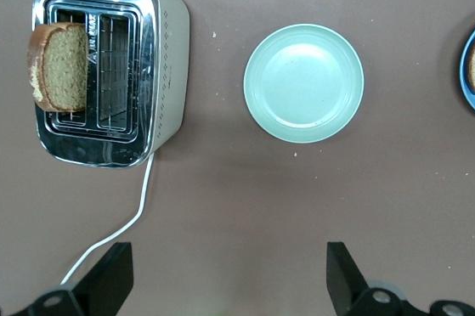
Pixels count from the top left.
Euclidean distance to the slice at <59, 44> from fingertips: 33.0 centimeters
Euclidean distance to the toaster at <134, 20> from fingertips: 31.0 centimeters
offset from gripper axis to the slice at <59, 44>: 20.8 centimeters to the left; 13.4 centimeters up
